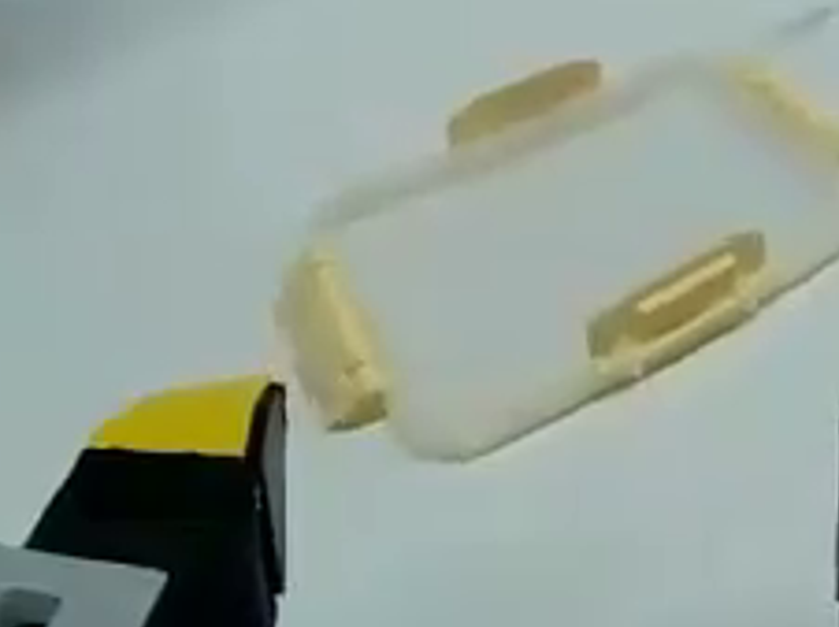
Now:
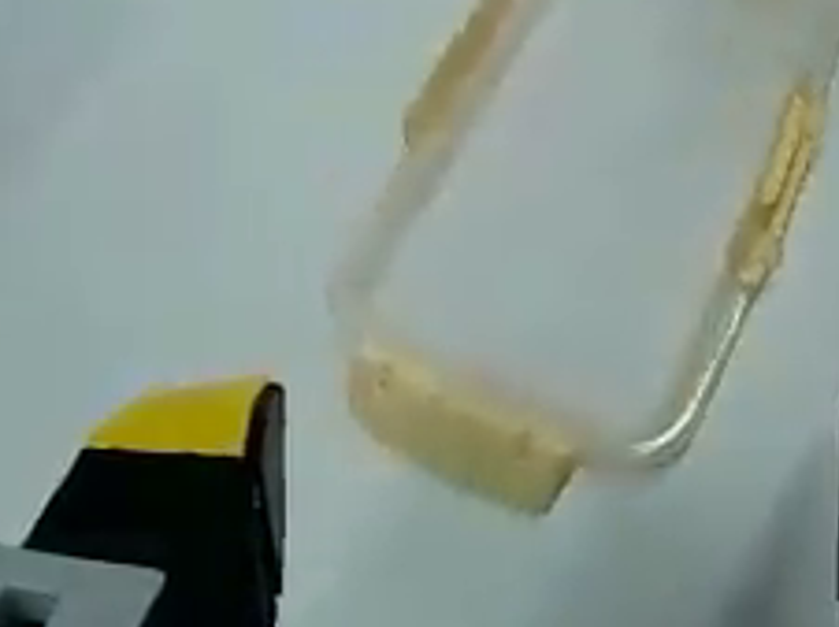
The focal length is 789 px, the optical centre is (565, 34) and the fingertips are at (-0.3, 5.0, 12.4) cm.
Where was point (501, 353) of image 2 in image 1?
[398, 308]
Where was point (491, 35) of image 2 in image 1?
[562, 100]
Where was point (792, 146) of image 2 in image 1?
[698, 283]
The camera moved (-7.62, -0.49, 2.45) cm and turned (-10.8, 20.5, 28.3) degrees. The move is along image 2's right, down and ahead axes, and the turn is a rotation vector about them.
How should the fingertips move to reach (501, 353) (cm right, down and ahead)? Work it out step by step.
Match in image 1: (398, 308)
Lens distortion: large, but it has little effect on this depth
Corrected for the turn = (398, 308) rotated by (10.8, -20.5, -28.3) degrees = (230, 295)
Parallax in x = 230 - 501 = -271 px
Pixels from centre = 230 - 565 = -335 px
Depth = (focal length * move right - pixels from centre * move ahead) / parallax = (789 * (-7.62) - (-335) * 2.45) / (-271) = (-6012.18 - (-820.75)) / (-271) = -5191.43 / (-271) = 19.2 cm
Right of the camera ~ -1.7 cm
Down from the camera ~ 8.3 cm
Offset = (right, down, depth) - fingertips = (-1.7, 8.3, 19.2) - (-0.3, 5.0, 12.4) = (-1.4, 3.3, 6.8) cm
Is that point where the fingertips would close? no
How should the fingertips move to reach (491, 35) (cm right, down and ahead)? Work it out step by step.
Match in image 1: (562, 100)
Lens distortion: small
Corrected for the turn = (562, 100) rotated by (10.8, -20.5, -28.3) degrees = (275, 20)
Parallax in x = 275 - 491 = -216 px
Pixels from centre = 275 - 565 = -290 px
Depth = (focal length * move right - pixels from centre * move ahead) / parallax = (789 * (-7.62) - (-290) * 2.45) / (-216) = (-6012.18 - (-710.5)) / (-216) = -5301.68 / (-216) = 24.5 cm
Right of the camera = (x - centre x) * depth / focal length = (491 - 565) * 24.5 / 789 = -2.3 cm
Down from the camera = (y - centre y) * depth / focal length = (35 - 34) * 24.5 / 789 = 0.0 cm
Offset = (right, down, depth) - fingertips = (-2.3, 0.0, 24.5) - (-0.3, 5.0, 12.4) = (-2.0, -5.0, 12.1) cm
Is that point where the fingertips would close? no
